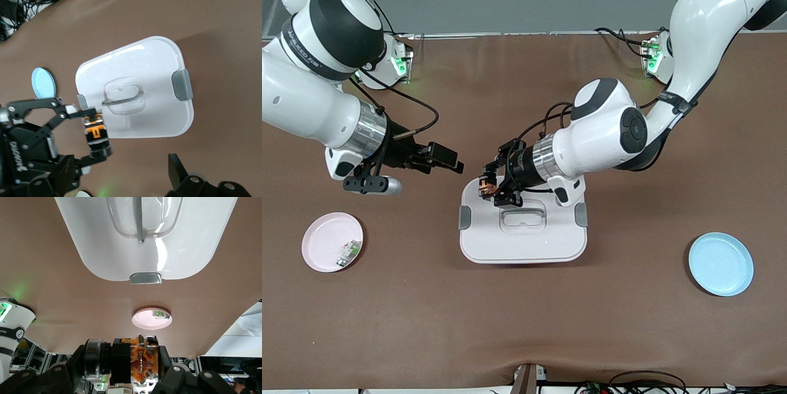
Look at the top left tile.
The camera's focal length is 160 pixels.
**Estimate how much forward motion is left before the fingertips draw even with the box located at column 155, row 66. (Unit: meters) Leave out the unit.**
0.202

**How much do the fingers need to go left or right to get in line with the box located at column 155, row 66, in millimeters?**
right: 66

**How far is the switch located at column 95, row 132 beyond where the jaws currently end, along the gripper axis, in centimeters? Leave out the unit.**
7.3

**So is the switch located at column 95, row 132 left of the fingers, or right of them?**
left

